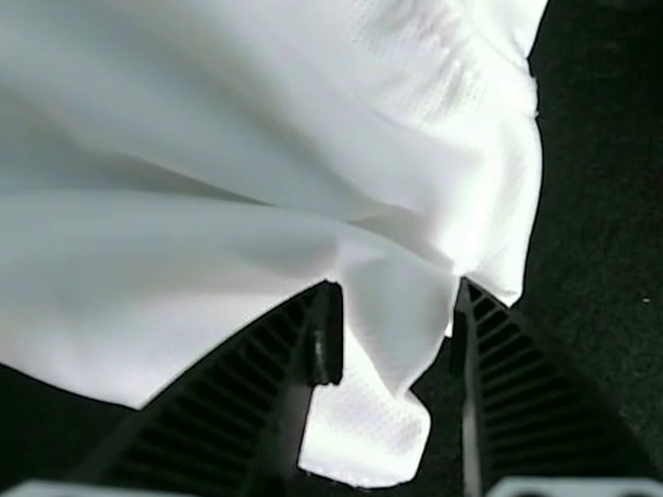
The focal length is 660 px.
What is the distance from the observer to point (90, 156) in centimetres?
14.6

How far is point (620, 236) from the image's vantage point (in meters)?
0.153

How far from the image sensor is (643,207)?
15.2 centimetres

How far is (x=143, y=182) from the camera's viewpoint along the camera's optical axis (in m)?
0.146

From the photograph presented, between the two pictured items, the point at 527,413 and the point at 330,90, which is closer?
the point at 527,413

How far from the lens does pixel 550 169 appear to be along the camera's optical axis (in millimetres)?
151

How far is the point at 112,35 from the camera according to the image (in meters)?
0.141

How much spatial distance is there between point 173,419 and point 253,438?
0.038 feet

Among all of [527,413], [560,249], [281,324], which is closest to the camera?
[527,413]

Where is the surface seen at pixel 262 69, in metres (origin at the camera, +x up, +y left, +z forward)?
(0.038, 0.015, 0.137)

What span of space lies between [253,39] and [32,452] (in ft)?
0.379

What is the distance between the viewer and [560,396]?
0.096 m

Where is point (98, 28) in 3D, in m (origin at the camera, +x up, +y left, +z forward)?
(0.047, 0.050, 0.141)

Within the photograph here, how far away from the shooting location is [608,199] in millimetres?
152

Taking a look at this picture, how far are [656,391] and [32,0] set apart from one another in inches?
6.63

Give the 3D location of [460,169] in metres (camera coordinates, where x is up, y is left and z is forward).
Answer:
(0.017, -0.027, 0.137)

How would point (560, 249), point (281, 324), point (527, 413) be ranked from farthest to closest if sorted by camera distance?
point (560, 249)
point (281, 324)
point (527, 413)

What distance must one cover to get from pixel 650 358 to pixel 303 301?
9.0 centimetres

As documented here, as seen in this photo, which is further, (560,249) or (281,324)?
(560,249)

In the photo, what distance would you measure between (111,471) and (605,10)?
0.435ft

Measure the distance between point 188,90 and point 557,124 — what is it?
83 millimetres

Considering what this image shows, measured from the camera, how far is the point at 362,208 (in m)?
0.141

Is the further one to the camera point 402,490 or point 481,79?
point 402,490
